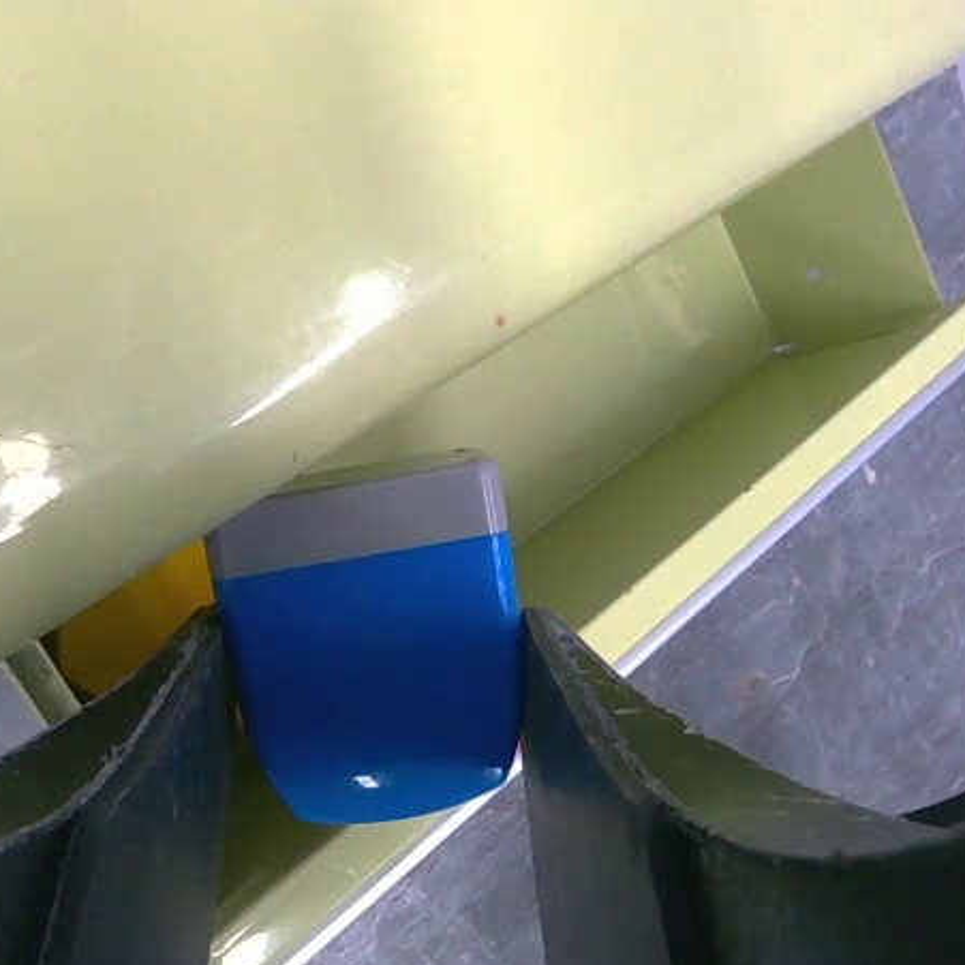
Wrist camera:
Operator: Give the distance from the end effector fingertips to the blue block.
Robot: 18 millimeters
